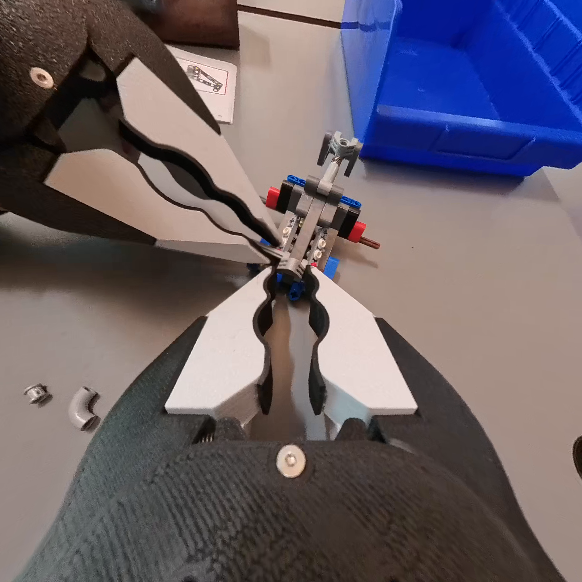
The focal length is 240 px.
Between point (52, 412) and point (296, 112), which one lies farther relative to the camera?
point (296, 112)

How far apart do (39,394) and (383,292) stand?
21.6 cm

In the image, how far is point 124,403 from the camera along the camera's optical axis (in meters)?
0.06

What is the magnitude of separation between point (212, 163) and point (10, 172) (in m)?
0.07

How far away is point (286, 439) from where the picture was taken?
138 millimetres

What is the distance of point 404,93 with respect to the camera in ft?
0.96

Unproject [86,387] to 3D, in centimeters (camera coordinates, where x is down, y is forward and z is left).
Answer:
(5.3, 13.3, 11.2)

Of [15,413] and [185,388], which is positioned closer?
[185,388]

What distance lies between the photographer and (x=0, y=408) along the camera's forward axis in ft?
0.42

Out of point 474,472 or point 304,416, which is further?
point 304,416

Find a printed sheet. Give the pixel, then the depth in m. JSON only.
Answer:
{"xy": [214, 85], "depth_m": 0.259}

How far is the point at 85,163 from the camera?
3.78 inches

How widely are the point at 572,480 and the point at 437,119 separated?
0.26 metres

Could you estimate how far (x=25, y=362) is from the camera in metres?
0.14

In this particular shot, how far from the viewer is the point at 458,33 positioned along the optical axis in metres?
0.34

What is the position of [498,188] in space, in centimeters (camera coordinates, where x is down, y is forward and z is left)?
(-10.4, 24.8, -21.1)

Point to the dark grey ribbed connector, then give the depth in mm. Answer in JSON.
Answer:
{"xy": [292, 266], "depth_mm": 141}

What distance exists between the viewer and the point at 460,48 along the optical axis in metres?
0.36

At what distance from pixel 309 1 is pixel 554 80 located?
354 mm
